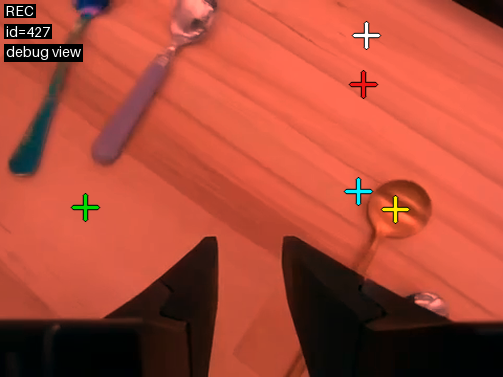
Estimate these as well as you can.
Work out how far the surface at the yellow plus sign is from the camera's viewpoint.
23.4 centimetres
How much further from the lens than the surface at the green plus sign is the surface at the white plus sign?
6.9 centimetres
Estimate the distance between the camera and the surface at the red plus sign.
27.6 centimetres
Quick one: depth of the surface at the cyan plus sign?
24.8 centimetres
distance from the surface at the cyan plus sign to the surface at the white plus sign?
13.8 centimetres
